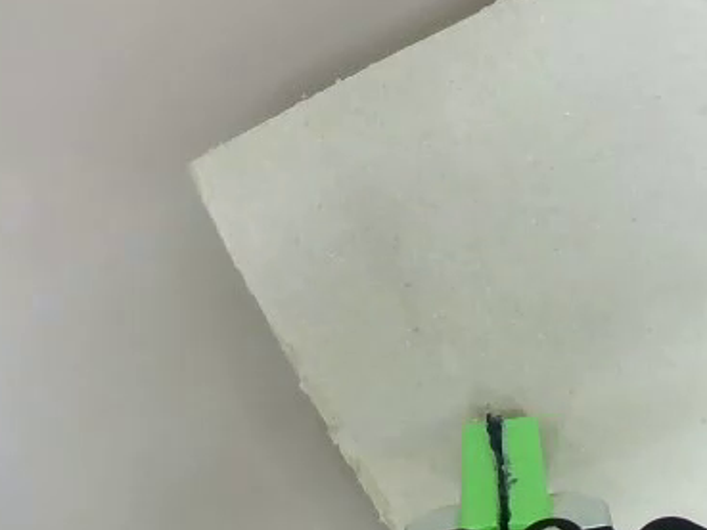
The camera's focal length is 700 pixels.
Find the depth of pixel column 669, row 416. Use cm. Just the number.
14.0
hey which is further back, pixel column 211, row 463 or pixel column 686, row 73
pixel column 211, row 463
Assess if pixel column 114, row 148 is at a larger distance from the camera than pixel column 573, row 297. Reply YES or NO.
YES
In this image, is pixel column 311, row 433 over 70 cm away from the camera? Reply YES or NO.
NO
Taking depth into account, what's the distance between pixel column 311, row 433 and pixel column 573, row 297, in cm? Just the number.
16.4
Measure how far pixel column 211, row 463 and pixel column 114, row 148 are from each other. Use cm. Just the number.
13.6
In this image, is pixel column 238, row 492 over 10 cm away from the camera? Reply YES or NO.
YES
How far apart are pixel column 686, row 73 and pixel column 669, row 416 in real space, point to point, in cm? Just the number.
7.5
